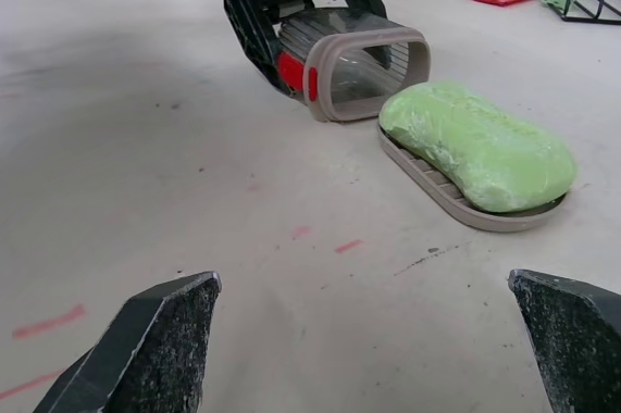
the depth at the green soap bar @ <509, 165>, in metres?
Around 0.159 m.
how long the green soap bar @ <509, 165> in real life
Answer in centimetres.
Around 8.7 cm long.
